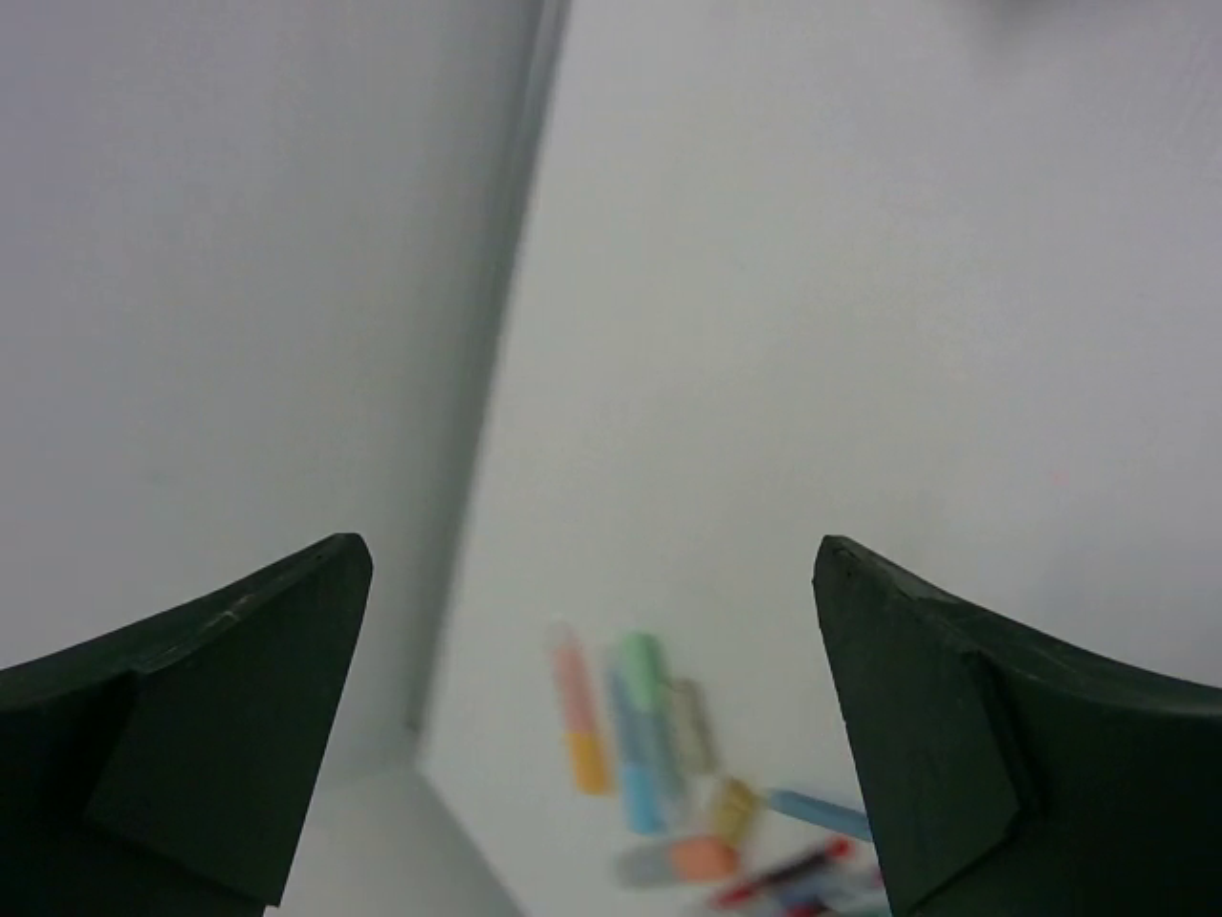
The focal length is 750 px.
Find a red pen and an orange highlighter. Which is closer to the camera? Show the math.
Red pen: at (785, 872), depth ≈ 39.6 cm
Orange highlighter: at (577, 717), depth ≈ 50.2 cm
Compare the depths: 39.6 < 50.2
Closer to the camera: red pen
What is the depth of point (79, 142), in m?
0.397
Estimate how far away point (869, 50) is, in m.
0.326
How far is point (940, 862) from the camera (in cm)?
9.4
